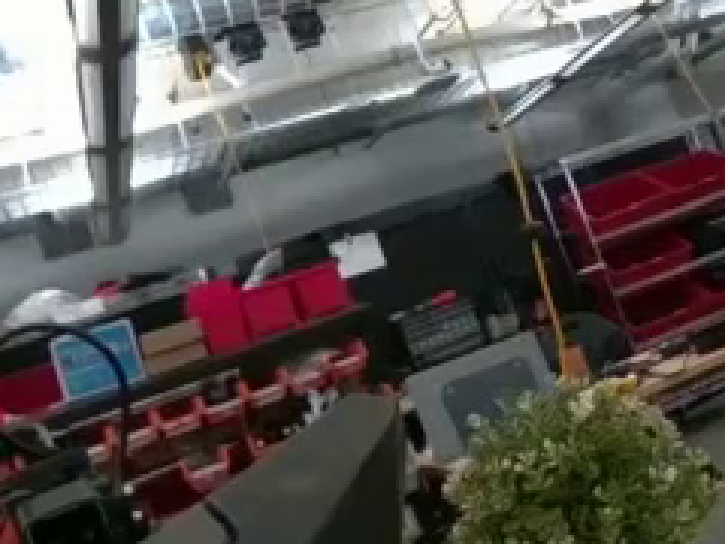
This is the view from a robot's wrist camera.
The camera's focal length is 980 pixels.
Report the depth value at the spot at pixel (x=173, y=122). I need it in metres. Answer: Approximately 4.56m.
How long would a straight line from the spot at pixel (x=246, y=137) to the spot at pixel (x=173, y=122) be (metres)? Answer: It comes to 0.33m.
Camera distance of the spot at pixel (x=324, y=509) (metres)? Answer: It's about 0.07m away.
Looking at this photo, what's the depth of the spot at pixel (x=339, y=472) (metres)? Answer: Around 0.08m.
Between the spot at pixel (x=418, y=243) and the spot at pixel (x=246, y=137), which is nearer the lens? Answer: The closer one is the spot at pixel (x=418, y=243).
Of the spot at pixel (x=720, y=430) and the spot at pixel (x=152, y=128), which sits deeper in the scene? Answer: The spot at pixel (x=152, y=128) is deeper.
